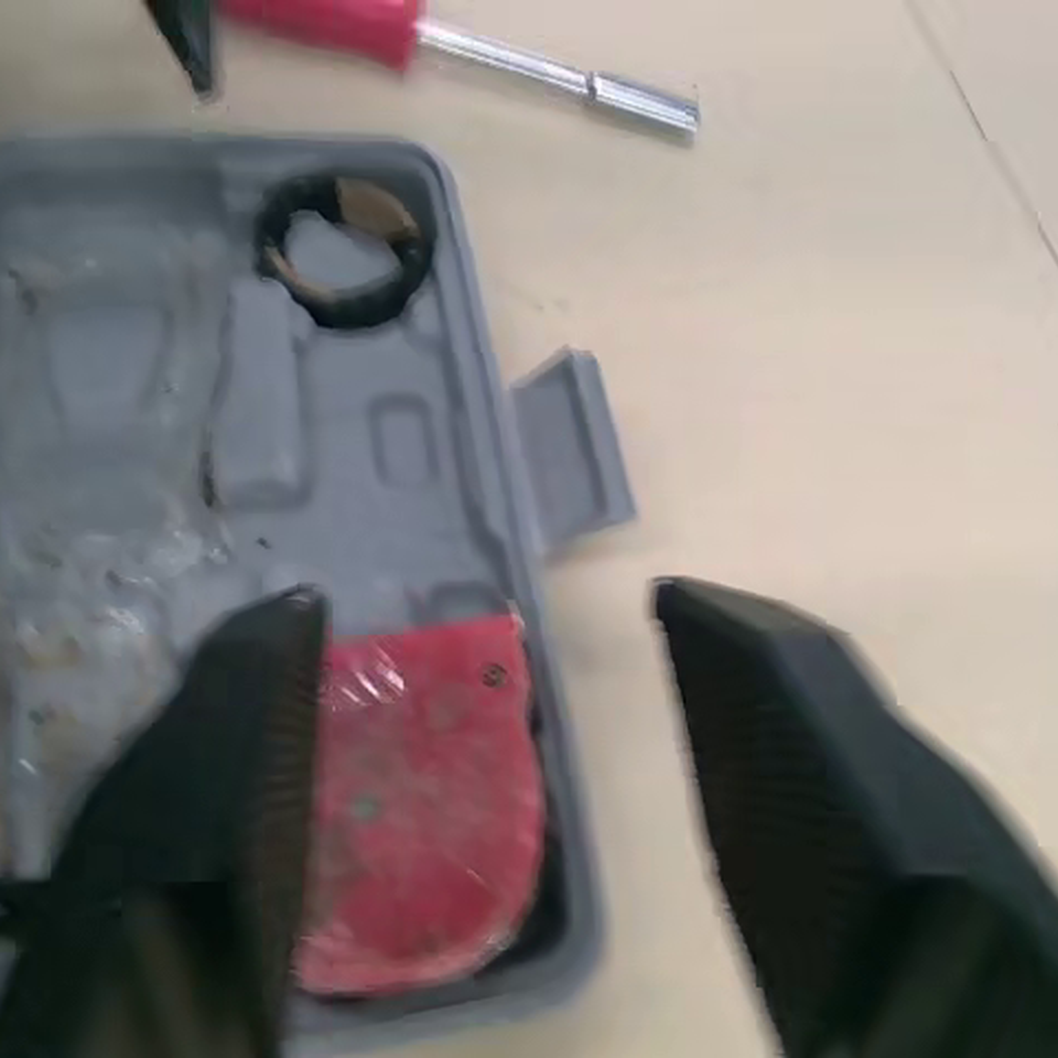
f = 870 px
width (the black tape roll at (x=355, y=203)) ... 4.5 cm
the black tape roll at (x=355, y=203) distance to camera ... 22.5 cm
